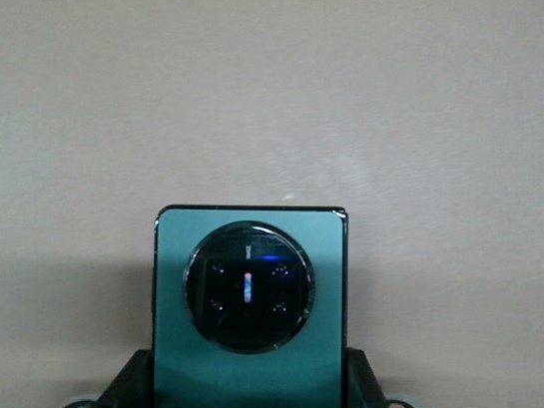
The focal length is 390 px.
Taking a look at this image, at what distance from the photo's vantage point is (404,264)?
15.2 cm

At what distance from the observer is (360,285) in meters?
0.15

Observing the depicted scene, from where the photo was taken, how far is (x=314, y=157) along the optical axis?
155mm

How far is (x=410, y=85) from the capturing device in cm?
15.8

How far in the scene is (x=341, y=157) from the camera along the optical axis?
155mm

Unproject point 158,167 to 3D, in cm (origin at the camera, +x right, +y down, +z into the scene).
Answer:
(-4.5, -1.4, 15.4)

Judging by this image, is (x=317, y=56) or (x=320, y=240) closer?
(x=320, y=240)

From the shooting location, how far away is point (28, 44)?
0.512 ft

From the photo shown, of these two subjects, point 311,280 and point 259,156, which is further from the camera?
point 259,156

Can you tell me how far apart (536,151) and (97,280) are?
0.600 ft

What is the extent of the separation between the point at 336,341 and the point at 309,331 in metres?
0.01

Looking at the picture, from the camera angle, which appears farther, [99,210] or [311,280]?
[99,210]

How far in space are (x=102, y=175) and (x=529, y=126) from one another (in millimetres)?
173

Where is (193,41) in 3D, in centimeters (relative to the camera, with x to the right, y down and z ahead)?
(-3.1, -6.5, 15.8)

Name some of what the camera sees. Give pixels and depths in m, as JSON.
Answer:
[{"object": "dark green phone", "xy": [247, 345], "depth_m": 0.130}]

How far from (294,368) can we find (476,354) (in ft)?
0.25

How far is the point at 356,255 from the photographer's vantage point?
152mm

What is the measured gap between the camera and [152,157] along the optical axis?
15.4 centimetres
